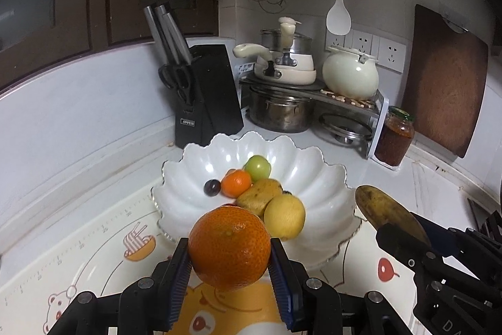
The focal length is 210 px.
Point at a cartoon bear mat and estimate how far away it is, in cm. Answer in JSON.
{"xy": [93, 265], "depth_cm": 24.4}
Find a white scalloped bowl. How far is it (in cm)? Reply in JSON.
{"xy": [321, 175], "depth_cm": 33.5}
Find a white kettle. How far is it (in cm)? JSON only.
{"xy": [350, 75], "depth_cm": 39.9}
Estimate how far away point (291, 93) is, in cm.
48.3
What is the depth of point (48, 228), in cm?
28.5
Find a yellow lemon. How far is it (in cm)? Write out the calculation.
Pixel: (284, 216)
Edges: (277, 195), (293, 238)
Size in the image = √((293 - 277)² + (238 - 195)²) = 46 px
Real size ≈ 5.8 cm
Depth = focal length × real size / size in the image = 210 × 5.8 / 46 = 26.5 cm
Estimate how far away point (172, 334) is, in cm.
18.6
